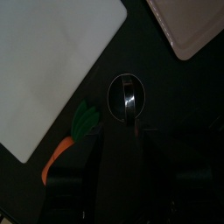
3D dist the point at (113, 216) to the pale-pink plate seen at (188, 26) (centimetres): 28.7
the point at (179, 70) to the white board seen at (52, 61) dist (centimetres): 20.2
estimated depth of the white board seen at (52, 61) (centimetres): 21.5
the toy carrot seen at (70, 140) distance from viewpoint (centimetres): 23.3
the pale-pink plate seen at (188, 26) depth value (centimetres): 20.7
